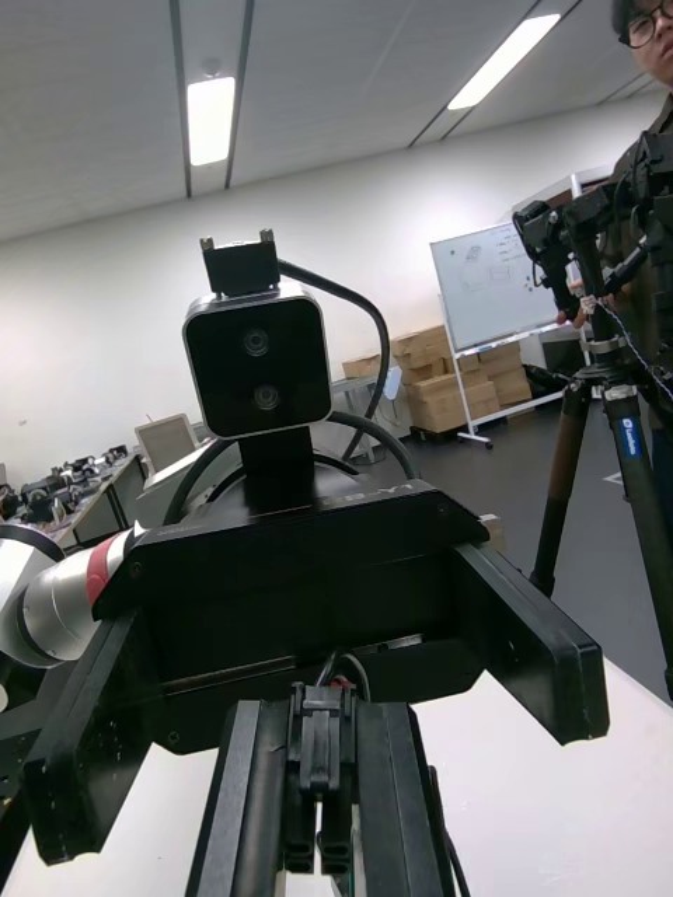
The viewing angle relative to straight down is 78°.
